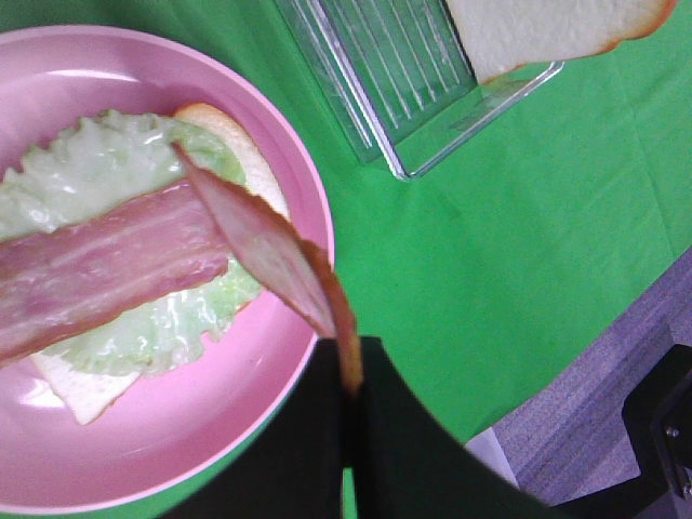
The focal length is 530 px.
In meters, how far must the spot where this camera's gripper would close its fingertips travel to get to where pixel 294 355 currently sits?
0.164

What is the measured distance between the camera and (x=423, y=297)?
1.142 feet

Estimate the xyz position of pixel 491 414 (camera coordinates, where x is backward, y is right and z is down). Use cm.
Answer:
(-39.2, 10.8, 13.1)

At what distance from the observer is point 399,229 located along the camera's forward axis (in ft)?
1.091

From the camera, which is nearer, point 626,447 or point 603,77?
point 603,77

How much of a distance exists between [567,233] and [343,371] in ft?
1.148

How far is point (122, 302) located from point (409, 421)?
18.0 centimetres

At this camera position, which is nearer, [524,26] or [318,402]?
[318,402]

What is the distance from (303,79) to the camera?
292mm

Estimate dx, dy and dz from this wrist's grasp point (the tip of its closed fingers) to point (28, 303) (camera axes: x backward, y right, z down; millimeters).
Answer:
(-91, -124, -5)

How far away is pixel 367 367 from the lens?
0.101m

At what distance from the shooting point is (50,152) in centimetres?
21.4

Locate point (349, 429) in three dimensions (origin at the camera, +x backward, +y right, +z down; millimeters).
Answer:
(-99, 1, 36)

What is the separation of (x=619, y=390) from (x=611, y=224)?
1.502 meters

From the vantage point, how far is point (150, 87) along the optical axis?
24.5cm

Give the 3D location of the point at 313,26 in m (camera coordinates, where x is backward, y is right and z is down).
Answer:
(-0.288, -0.017, -0.112)

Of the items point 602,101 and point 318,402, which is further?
point 602,101

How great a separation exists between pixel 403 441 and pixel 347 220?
0.789 feet

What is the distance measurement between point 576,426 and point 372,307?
5.068 ft

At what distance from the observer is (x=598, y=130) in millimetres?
408

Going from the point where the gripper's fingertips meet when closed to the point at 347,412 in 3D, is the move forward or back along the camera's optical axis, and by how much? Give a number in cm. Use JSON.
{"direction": "back", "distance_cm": 2.3}

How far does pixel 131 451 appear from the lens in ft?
0.848

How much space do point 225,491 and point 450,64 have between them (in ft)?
1.031

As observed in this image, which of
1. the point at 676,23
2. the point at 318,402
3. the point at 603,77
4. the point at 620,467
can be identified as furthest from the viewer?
the point at 620,467

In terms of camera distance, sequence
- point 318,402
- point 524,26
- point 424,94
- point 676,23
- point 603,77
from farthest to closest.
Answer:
1. point 676,23
2. point 603,77
3. point 424,94
4. point 524,26
5. point 318,402

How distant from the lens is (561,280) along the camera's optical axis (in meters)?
0.409

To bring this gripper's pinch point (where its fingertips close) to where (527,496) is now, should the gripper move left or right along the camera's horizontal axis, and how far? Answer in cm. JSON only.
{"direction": "right", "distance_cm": 2.2}
